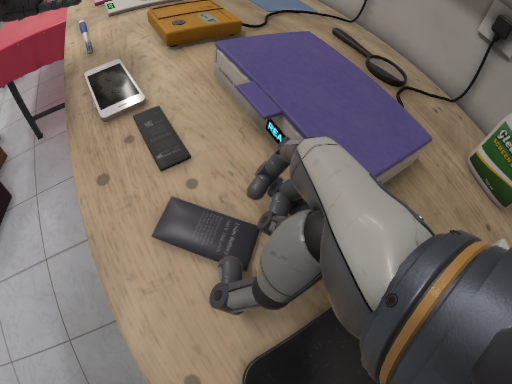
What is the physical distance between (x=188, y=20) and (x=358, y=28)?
1.348 ft

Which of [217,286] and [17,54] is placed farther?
[17,54]

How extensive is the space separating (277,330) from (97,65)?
1.338 feet

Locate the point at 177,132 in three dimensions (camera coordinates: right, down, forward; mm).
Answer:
(-81, -62, 258)

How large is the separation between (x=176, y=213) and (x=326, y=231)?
0.14m

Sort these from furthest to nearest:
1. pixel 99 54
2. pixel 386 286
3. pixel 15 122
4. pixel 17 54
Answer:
pixel 15 122 → pixel 17 54 → pixel 99 54 → pixel 386 286

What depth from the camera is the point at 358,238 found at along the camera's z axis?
7.7 centimetres

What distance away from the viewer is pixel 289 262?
0.10m

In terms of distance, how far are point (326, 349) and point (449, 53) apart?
57.8 centimetres

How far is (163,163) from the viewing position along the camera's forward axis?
0.23m

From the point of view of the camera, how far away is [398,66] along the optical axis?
1.338 ft

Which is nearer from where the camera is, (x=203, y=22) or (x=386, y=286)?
(x=386, y=286)

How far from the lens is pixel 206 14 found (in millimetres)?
366

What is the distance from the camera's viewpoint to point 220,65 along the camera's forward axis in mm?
283

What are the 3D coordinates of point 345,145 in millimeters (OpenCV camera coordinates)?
(74, -39, 206)

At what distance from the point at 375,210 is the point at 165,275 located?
161 mm

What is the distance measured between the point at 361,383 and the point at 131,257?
0.20 metres

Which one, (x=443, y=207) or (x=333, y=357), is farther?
(x=443, y=207)

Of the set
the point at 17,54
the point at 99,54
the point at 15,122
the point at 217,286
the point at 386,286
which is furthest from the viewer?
the point at 15,122

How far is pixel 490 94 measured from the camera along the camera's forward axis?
345mm

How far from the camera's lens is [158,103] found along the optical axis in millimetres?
278

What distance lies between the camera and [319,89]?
24.3 centimetres

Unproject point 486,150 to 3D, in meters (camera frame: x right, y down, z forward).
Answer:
(0.329, -0.059, 0.269)
